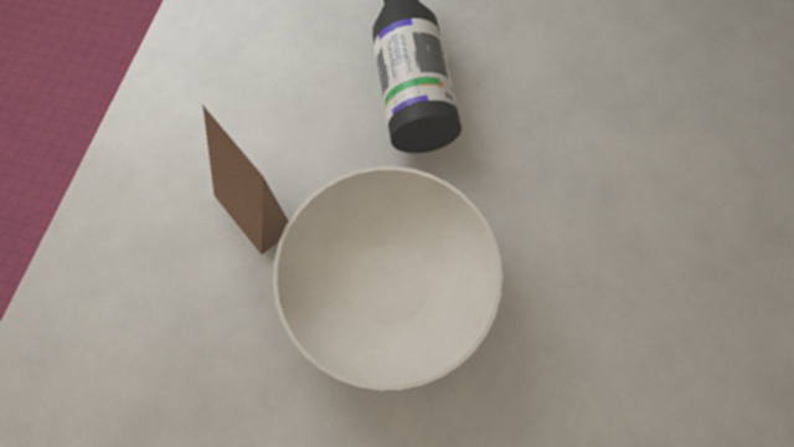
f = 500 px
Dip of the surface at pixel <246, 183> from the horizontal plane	73°
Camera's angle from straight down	20°
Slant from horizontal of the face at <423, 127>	90°
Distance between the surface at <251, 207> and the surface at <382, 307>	0.129 metres
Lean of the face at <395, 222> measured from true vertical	55°
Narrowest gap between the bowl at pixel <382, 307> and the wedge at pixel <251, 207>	0.011 metres
